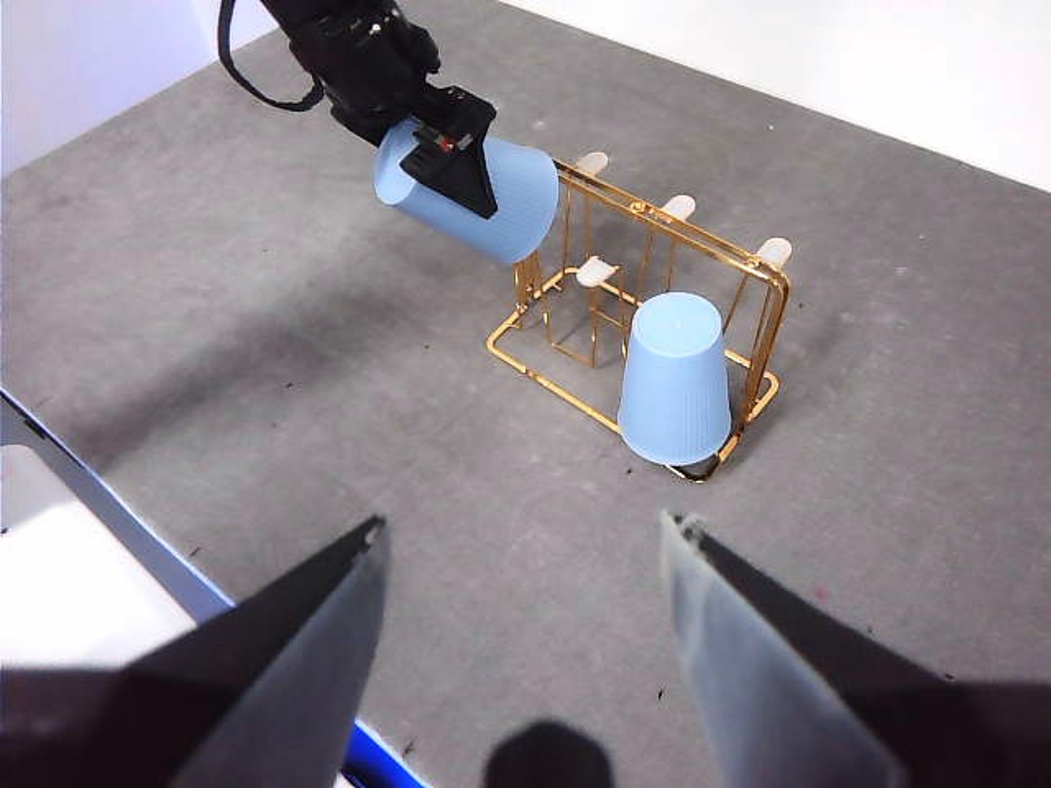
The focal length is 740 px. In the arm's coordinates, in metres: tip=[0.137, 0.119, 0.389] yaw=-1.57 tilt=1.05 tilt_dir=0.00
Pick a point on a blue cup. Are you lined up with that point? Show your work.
Blue cup: at (674, 417)
Spot straight below the gripper: below the image
Offset right in the image ≈ 0.088 m
Offset up in the image ≈ 0.226 m
Image right, in the arm's axes = (cos(yaw), sin(yaw)) = (cos(-1.57), sin(-1.57)) = (0.001, -1.000)
Image up, in the arm's axes = (-sin(yaw), cos(yaw)) = (1.000, 0.001)
Move = offset right × image right + offset up × image up = 0.088 × (0.001, -1.000) + 0.226 × (1.000, 0.001) = (0.226, -0.088) m
Target = tip + move = (0.137, 0.119) + (0.226, -0.088) = (0.363, 0.031) m
Distance to move = √(0.226² + (-0.088)²) = 0.243 m
Lined up (within 0.02 m)? 0.243 ≥ 0.02, so no
